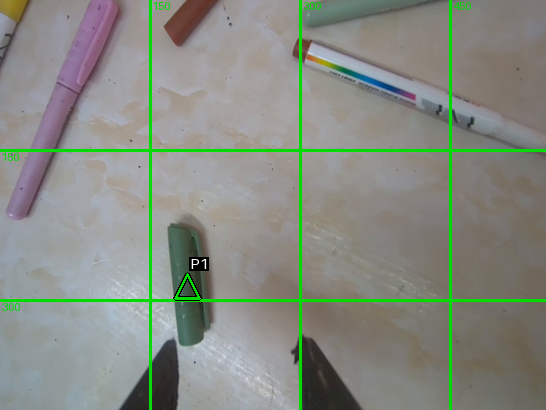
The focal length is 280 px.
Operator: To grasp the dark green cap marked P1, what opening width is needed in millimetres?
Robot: 17
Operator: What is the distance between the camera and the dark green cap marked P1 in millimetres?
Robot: 144
